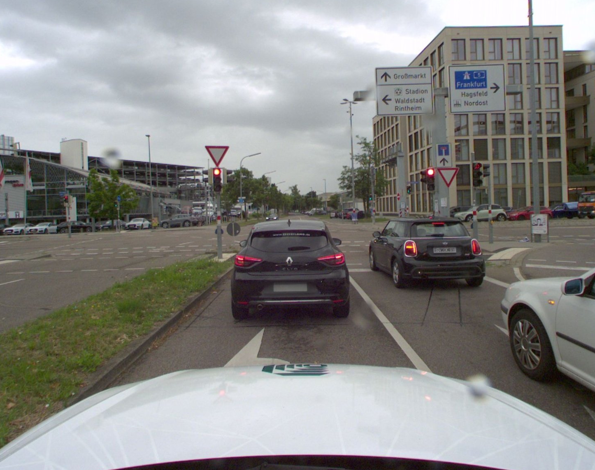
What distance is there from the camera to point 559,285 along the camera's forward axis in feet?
10.1

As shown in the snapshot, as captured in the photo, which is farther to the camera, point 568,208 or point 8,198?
point 8,198

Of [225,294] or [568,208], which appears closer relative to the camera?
[225,294]

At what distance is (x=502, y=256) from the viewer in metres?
12.6

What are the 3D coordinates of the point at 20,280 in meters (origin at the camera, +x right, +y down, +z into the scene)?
(-7.21, 1.15, 10.29)

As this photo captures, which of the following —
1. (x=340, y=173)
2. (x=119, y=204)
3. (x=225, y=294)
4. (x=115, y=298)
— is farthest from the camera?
(x=340, y=173)

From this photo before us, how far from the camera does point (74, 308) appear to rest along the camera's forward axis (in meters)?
5.91

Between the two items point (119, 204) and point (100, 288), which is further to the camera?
point (119, 204)

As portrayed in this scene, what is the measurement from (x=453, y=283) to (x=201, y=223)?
43651 millimetres

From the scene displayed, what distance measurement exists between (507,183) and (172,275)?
58.7 metres

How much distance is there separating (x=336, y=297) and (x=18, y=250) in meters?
22.7

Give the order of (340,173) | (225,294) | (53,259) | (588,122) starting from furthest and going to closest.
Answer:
(588,122)
(340,173)
(53,259)
(225,294)

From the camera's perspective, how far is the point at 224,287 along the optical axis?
835 cm

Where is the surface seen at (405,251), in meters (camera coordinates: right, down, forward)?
(2.02, 0.29, 7.57)

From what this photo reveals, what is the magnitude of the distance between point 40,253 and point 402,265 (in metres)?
18.1

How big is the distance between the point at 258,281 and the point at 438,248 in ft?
13.1

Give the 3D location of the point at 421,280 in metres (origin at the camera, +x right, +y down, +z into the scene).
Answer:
(2.70, 0.96, 8.86)

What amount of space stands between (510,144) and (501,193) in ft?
22.5

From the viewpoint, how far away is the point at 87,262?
14444mm

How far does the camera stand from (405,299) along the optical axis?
7.34 meters

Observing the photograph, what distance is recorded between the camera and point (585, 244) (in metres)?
16.3

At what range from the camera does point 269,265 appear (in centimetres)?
551

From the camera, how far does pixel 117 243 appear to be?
24.1m
